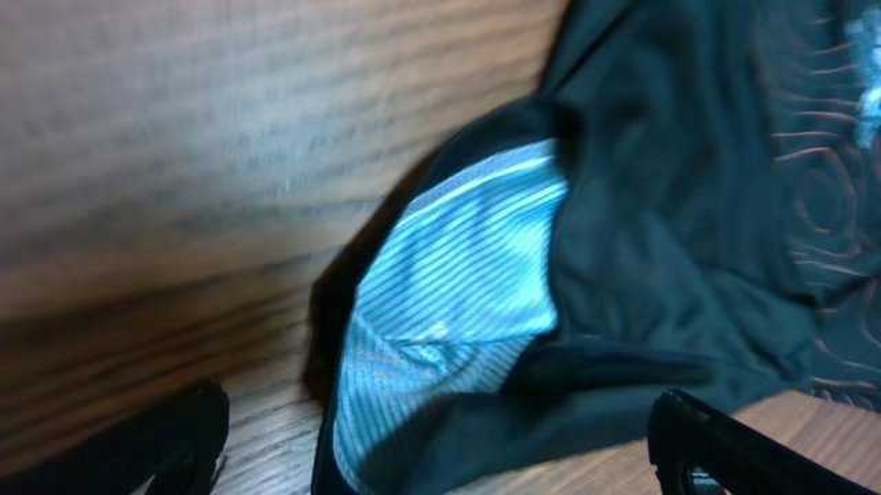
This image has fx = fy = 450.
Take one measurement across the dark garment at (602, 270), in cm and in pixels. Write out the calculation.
Actual span: about 14.2 cm
Endpoints: (558, 40), (635, 437)
Span in pixels = sqrt((635 - 558)^2 + (437 - 40)^2) = 404 px
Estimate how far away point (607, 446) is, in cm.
15.8
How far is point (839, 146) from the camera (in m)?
0.216
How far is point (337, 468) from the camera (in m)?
0.118
